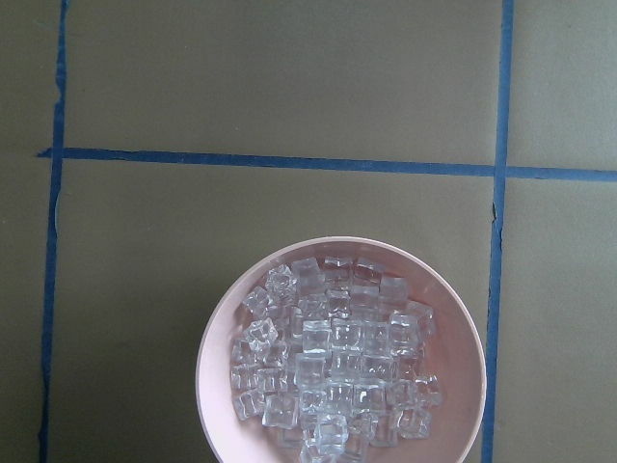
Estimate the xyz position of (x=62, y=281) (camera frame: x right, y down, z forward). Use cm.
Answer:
(-22.7, 4.7, 40.8)

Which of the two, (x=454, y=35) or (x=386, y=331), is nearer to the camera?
(x=386, y=331)

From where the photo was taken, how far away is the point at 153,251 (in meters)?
0.408

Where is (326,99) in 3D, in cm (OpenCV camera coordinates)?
(1.5, -11.8, 40.6)

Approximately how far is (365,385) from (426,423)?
0.185 ft

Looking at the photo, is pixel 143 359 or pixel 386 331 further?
pixel 143 359

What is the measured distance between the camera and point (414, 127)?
1.328 ft

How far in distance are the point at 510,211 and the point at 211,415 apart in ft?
1.001

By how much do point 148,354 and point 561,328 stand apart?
0.377 m

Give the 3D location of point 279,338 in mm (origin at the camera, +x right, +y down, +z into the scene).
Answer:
(-24, 86, 354)

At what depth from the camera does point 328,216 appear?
16.00 inches

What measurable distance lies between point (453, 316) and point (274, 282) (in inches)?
5.38

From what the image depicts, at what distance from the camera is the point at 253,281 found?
0.333 meters

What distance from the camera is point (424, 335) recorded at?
357mm

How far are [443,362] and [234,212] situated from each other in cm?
21.9

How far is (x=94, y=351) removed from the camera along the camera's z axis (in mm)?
408

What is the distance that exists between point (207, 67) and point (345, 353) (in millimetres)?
280

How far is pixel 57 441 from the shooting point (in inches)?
16.09

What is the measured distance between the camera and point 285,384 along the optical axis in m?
0.353

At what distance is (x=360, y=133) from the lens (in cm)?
40.5

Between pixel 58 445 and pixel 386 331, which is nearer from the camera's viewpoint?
pixel 386 331
